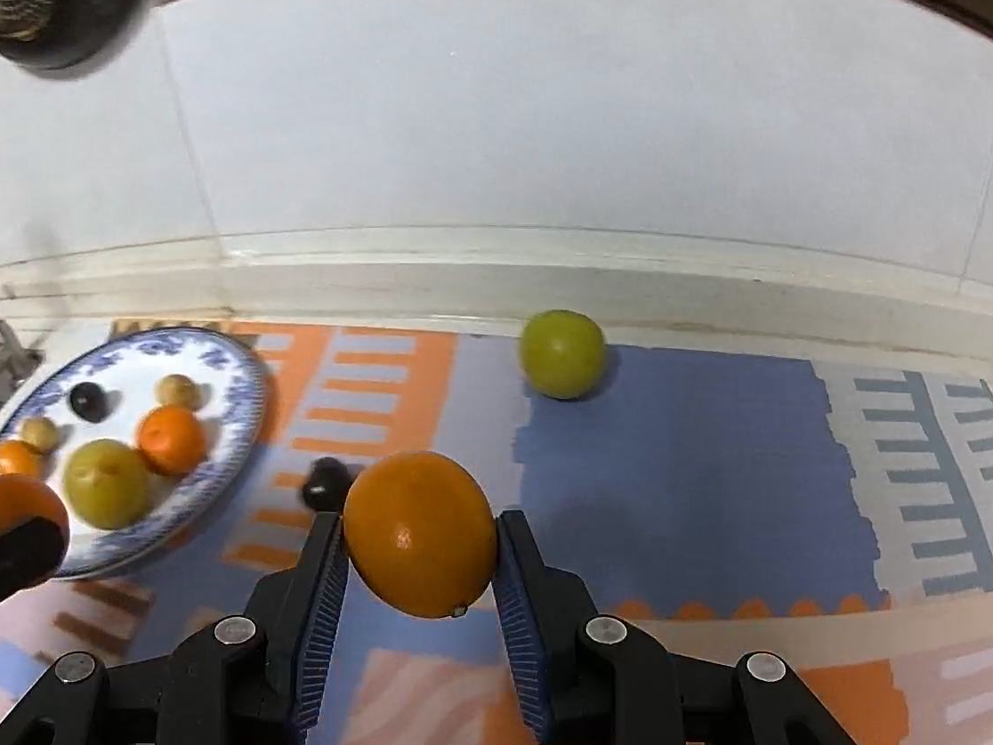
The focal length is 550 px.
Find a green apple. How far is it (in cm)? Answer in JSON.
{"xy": [561, 343], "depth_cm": 27.8}
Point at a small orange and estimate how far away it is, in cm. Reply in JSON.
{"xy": [417, 520], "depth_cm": 10.5}
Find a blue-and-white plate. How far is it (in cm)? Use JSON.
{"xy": [131, 363], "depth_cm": 37.3}
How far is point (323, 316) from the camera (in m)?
0.402
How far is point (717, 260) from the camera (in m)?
0.314
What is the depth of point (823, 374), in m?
0.284
